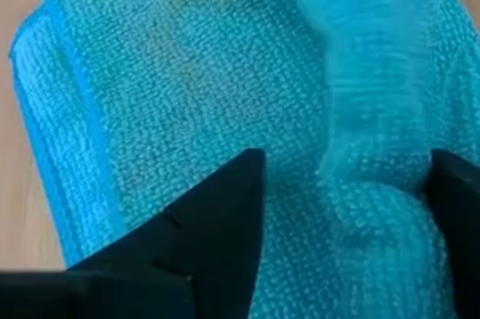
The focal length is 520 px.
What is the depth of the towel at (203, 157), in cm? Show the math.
Physical size ≈ 11.2 cm
Opposite edges: (61, 237), (465, 11)
Size in the image = √((465 − 61)² + (237 − 11)²) = 463 px
Depth = focal length × physical size ÷ size in the image = 520 × 11.2 ÷ 463 = 12.6 cm
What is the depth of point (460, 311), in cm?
8.8
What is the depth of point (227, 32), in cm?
13.6
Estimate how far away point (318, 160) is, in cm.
11.8
